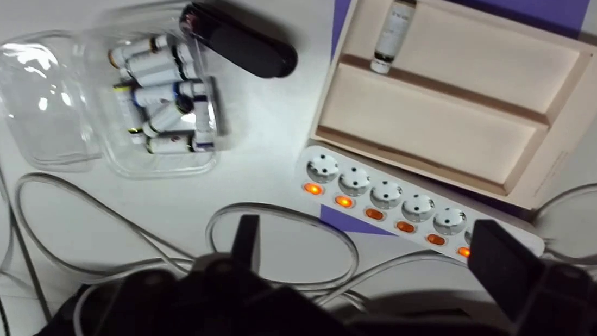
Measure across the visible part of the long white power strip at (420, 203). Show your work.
True size ~ 7.9 cm
Opposite edges: (406, 239), (430, 182)
Apparent size = sqrt((430 - 406)**2 + (239 - 182)**2) = 62 px
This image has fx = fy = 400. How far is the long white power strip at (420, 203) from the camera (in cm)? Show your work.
Depth = focal length * true size / apparent size = 400 * 7.9 / 62 = 51.0 cm
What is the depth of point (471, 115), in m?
0.46
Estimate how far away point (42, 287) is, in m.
0.69
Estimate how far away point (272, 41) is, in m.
0.45
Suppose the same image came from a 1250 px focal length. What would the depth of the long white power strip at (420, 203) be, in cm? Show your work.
Depth = focal length * true size / apparent size = 1250 * 7.9 / 62 = 159.3 cm
